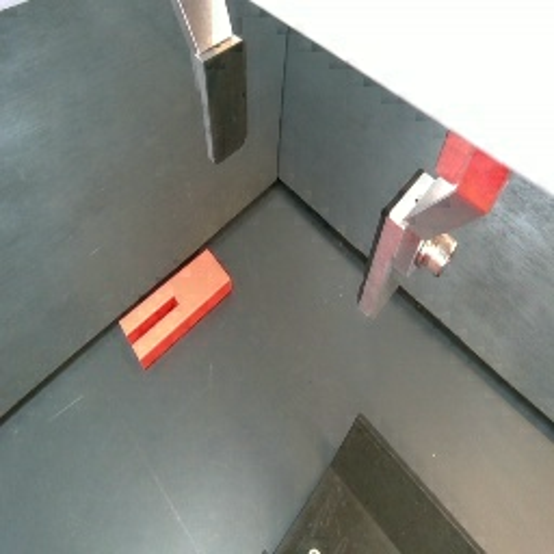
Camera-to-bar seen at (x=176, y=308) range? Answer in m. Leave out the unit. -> 0.318
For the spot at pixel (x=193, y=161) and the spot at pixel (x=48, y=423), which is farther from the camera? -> spot at pixel (x=193, y=161)
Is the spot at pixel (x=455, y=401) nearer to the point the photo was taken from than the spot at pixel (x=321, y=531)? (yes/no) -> No.
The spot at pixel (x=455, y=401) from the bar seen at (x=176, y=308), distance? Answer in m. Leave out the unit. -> 0.258
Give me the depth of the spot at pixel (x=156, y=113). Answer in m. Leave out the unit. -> 0.330
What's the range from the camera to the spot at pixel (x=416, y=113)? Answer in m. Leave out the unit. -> 0.333
